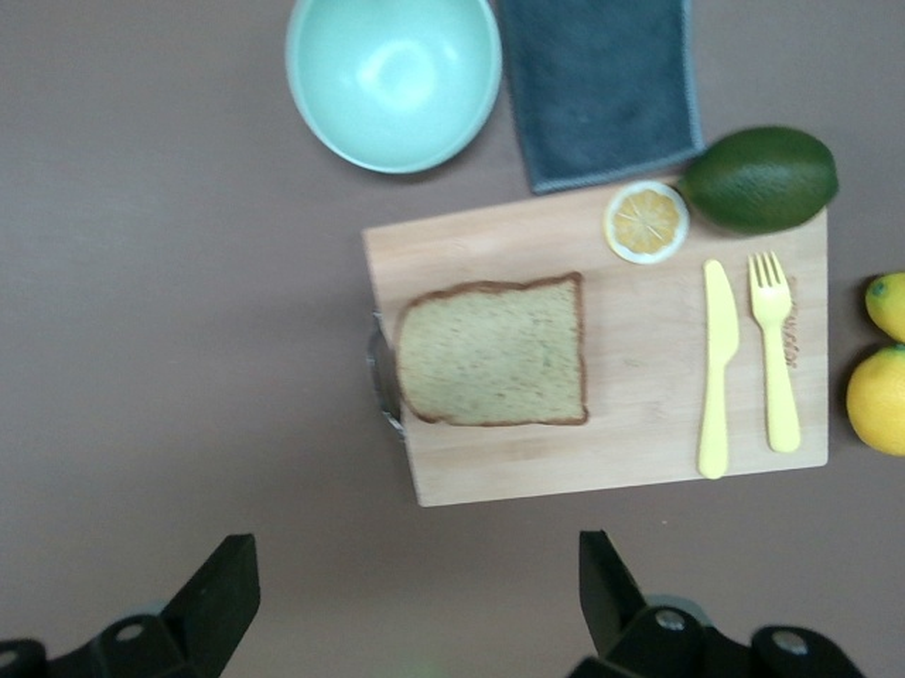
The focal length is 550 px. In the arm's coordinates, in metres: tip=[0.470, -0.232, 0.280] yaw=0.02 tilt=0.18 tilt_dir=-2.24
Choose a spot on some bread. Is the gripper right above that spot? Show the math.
Bread: pixel (488, 352)
Where the gripper would land: (476, 335)
Offset right in the picture ≈ 0.009 m
Offset up in the picture ≈ -0.013 m
Picture right, in the arm's axes = (cos(yaw), sin(yaw)) = (cos(0.02), sin(0.02)) = (1.000, 0.020)
Picture up, in the arm's axes = (-sin(yaw), cos(yaw)) = (-0.020, 1.000)
Move = offset right · picture right + offset up · picture up = 0.009 · (1.000, 0.020) + (-0.013) · (-0.020, 1.000) = (0.009, -0.013) m
New position = tip + move = (0.470, -0.232) + (0.009, -0.013) = (0.479, -0.245) m
Length of the move = √(0.009² + (-0.013)²) = 0.016 m
Lined up (within 0.02 m)? 0.016 < 0.02, so yes
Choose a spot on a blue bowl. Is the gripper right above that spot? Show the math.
Blue bowl: pixel (393, 78)
Where the gripper would land: (476, 335)
Offset right in the picture ≈ -0.060 m
Offset up in the picture ≈ 0.183 m
Picture right, in the arm's axes = (cos(yaw), sin(yaw)) = (cos(0.02), sin(0.02)) = (1.000, 0.020)
Picture up, in the arm's axes = (-sin(yaw), cos(yaw)) = (-0.020, 1.000)
Move = offset right · picture right + offset up · picture up = -0.060 · (1.000, 0.020) + 0.183 · (-0.020, 1.000) = (-0.064, 0.182) m
New position = tip + move = (0.470, -0.232) + (-0.064, 0.182) = (0.406, -0.050) m
Length of the move = √((-0.064)² + 0.182²) = 0.193 m
Lined up (within 0.02 m)? 0.193 ≥ 0.02, so no
